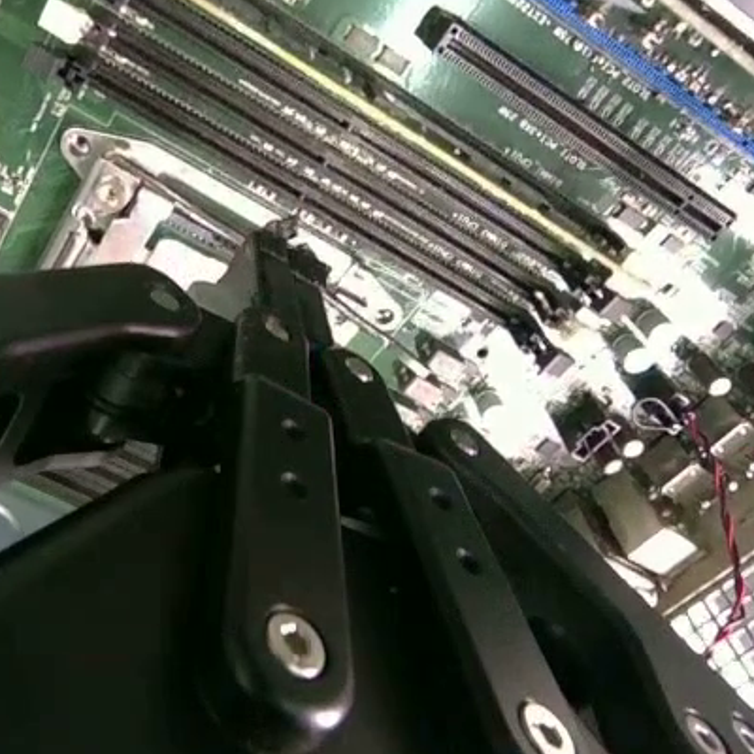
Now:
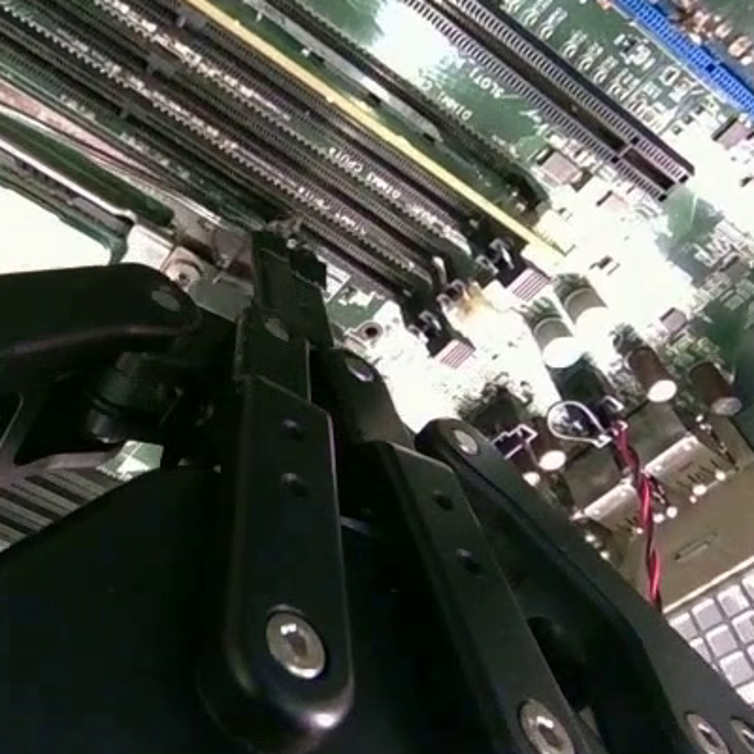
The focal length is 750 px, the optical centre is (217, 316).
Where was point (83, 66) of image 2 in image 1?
[271, 162]
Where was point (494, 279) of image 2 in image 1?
[585, 307]
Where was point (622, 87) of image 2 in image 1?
[676, 157]
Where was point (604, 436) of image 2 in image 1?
[677, 425]
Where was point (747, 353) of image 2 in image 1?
out of view
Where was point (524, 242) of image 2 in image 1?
[605, 276]
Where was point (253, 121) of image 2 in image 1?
[397, 196]
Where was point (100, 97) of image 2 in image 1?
[285, 184]
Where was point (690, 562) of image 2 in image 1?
[753, 524]
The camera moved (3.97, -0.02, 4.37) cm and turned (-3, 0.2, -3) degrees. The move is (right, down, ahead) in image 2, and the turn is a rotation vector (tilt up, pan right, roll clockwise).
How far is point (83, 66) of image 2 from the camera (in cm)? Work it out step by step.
In image 1: (271, 162)
Lens distortion: small
Without the rotation = (271, 162) rotated by (3, -0.2, 3) degrees = (278, 124)
Parallax in x = 278 - 83 = 195 px
Pixels from centre = 278 - 217 = 61 px
Depth = (focal length * move right - pixels from centre * move ahead) / parallax = (750 * 3.97 - 61 * 4.37) / 195 = (2977.5 - 266.57) / 195 = 2710.93 / 195 = 13.9 cm
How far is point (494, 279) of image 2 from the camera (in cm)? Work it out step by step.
In image 1: (585, 307)
Lens distortion: small
Without the rotation = (585, 307) rotated by (3, -0.2, 3) degrees = (583, 287)
Parallax in x = 583 - 494 = 89 px
Pixels from centre = 583 - 217 = 366 px
Depth = (focal length * move right - pixels from centre * move ahead) / parallax = (750 * 3.97 - 366 * 4.37) / 89 = (2977.5 - 1599.42) / 89 = 1378.08 / 89 = 15.5 cm
